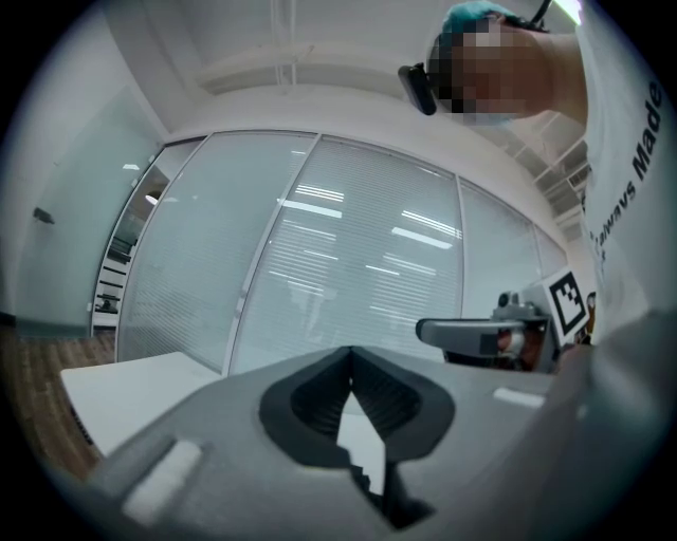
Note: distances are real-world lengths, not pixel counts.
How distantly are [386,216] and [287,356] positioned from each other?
106.3cm

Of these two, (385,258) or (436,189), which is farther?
(436,189)

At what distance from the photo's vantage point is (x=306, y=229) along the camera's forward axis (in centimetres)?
96.2

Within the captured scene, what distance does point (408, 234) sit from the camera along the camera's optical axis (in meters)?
1.012

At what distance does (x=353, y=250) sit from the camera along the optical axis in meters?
0.951

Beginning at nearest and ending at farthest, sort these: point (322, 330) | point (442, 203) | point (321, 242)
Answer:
point (322, 330) → point (321, 242) → point (442, 203)

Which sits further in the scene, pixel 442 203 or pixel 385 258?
pixel 442 203

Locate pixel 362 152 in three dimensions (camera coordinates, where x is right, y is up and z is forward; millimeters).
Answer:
(185, 1017, 1188)

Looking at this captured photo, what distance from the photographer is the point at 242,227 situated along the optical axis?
933 millimetres

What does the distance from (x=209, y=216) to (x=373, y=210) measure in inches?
46.40

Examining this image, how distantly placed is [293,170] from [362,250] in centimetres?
82.6

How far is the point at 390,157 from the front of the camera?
1.199 meters

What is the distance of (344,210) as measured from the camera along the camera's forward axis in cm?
101.7

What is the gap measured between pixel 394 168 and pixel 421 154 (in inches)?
16.76

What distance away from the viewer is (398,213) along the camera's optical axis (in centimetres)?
104.5

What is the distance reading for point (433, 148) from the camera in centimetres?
128.8

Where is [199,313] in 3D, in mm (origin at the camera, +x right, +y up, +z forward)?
(-867, -265, 774)

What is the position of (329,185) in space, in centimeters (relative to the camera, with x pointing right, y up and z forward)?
(-8.1, 61.0, 106.3)

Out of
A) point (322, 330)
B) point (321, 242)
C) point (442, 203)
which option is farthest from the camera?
point (442, 203)

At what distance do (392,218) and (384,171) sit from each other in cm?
45.3

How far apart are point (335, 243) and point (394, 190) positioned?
0.631 meters

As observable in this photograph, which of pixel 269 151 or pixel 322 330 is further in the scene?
pixel 269 151

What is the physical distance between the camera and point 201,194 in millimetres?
976
